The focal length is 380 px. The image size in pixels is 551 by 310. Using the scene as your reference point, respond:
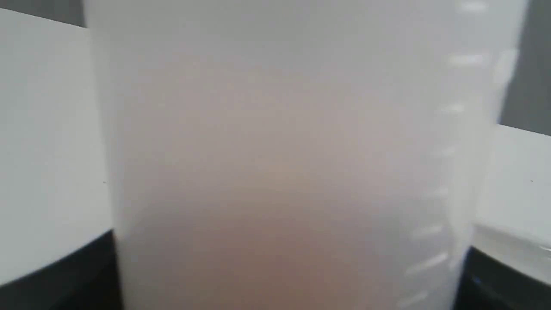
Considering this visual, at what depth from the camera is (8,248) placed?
0.520ft

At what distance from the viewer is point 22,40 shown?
0.38 m

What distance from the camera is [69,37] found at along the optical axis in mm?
403

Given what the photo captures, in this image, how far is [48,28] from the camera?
42.0 cm

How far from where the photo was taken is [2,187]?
0.623 ft

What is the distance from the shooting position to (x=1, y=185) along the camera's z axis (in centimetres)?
19.1

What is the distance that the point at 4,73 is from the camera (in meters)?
0.31

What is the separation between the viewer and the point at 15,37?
1.252ft

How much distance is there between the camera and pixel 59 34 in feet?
1.34
